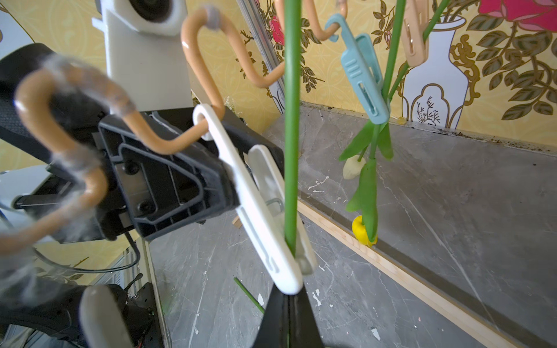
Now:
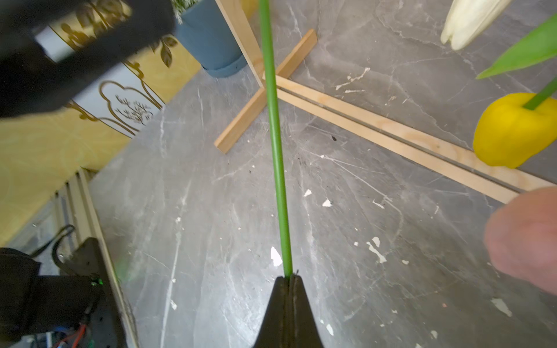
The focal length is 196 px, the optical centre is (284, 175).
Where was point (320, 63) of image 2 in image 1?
[301, 170]
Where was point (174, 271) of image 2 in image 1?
[199, 308]
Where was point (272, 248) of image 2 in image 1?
[259, 294]
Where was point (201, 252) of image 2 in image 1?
[216, 295]
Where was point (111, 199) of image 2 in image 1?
[164, 256]
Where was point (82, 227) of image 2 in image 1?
[143, 275]
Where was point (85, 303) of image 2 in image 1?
[144, 326]
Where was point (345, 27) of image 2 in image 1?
[318, 147]
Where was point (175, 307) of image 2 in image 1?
[197, 332]
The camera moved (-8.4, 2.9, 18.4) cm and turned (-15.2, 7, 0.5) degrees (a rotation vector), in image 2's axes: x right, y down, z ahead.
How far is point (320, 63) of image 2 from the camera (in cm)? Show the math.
In image 1: (301, 170)
Lens distortion: small, but non-square pixels can throw off triangulation
Estimated depth ≈ 35.3 cm
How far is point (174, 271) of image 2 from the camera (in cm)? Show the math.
In image 1: (199, 308)
Lens distortion: small, but non-square pixels can throw off triangulation
Estimated depth ≈ 27.4 cm
